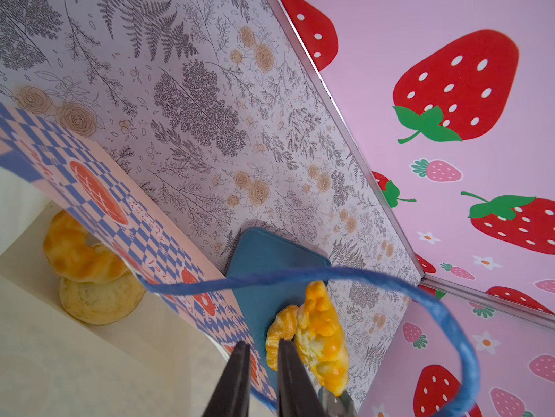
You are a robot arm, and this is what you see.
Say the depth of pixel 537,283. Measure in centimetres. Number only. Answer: 58.3
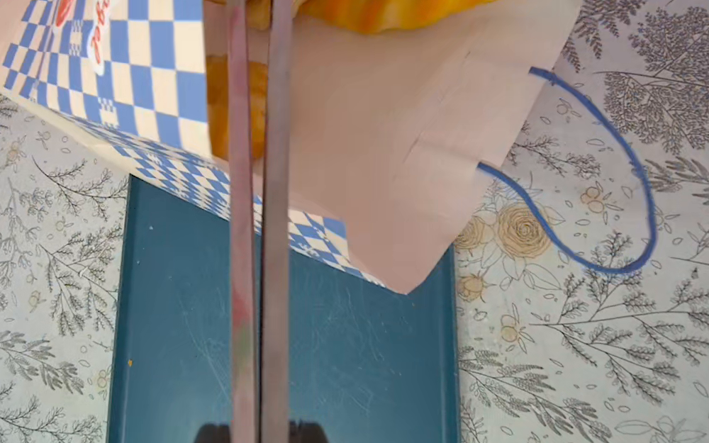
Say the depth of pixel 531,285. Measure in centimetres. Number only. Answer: 39.5
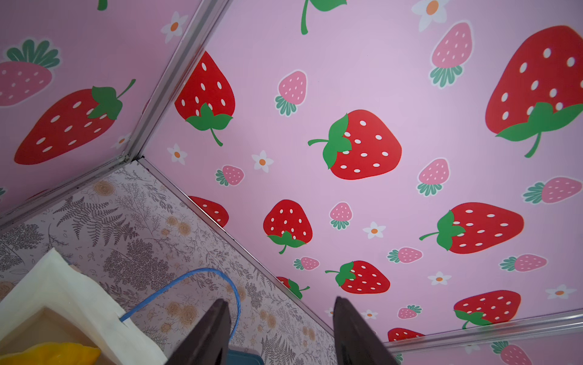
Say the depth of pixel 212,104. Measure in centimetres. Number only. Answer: 51.6
